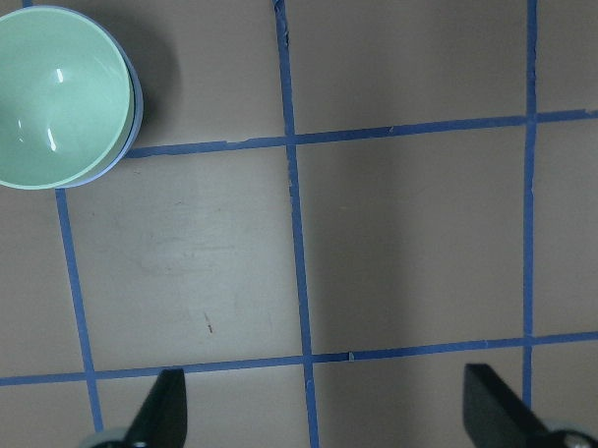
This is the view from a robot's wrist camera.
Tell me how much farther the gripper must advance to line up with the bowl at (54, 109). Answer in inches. Around 11.7 in forward.
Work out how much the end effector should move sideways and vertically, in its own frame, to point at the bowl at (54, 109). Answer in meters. Move the gripper 0.240 m left and 0.126 m up.
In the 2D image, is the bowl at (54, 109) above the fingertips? Yes.
